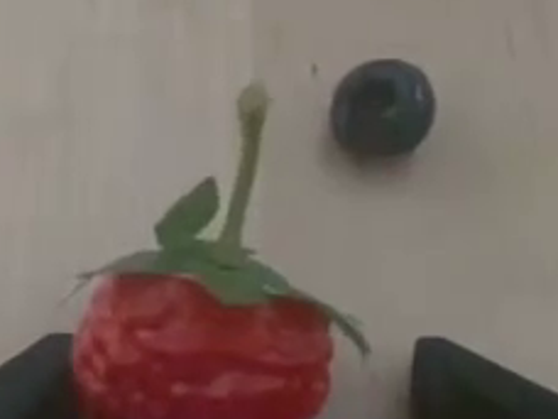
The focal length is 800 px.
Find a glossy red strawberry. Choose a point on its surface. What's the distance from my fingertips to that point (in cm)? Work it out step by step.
Where the fingertips would meet: at (252, 404), depth ≈ 10.9 cm
Glossy red strawberry: at (201, 395), depth ≈ 8.3 cm
Ahead = object depth − fingertip depth = 8.3 − 10.9 = -2.6 cm
Right of the fingertips ≈ -0.8 cm
Down from the fingertips ≈ -0.5 cm
Total distance = √(ahead² + right² + down²) = √((-2.6)² + (-0.8)² + (-0.5)²) = 2.8 cm
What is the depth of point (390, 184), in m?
0.117
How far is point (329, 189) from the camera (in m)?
0.117
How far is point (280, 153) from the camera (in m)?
0.119
